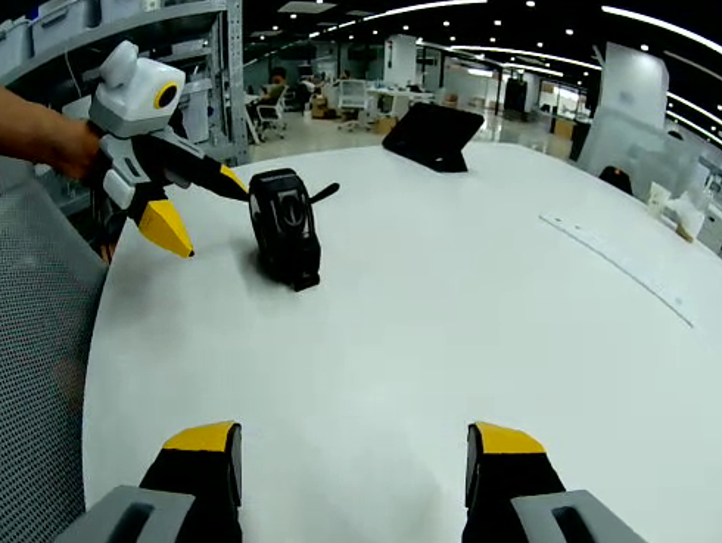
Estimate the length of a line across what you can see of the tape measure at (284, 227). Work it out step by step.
Physical size ~ 9.5 cm
Endpoints: (274, 278), (296, 172)
Size in the image = sqrt((296 - 274)**2 + (278 - 172)**2) = 108 px
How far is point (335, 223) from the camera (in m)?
0.358
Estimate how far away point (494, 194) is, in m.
0.472
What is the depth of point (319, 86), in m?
4.227
